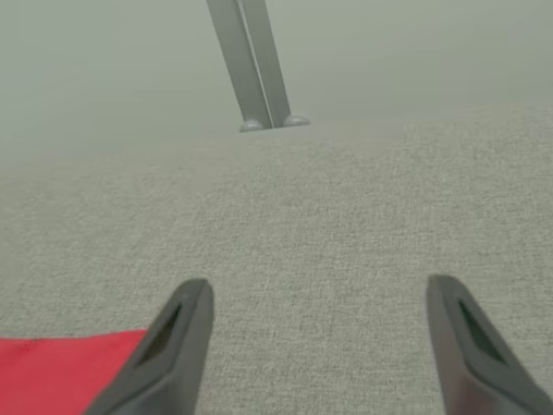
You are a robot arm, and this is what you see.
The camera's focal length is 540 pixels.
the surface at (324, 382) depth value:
22 centimetres
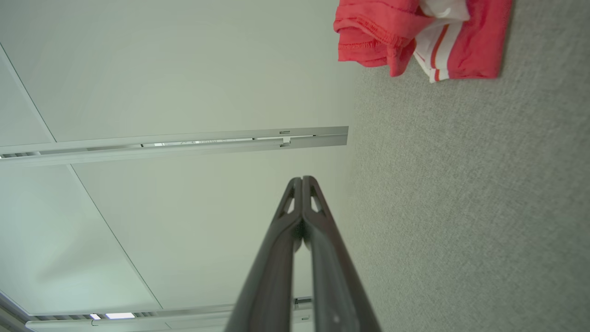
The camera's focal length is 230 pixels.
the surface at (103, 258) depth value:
101 centimetres
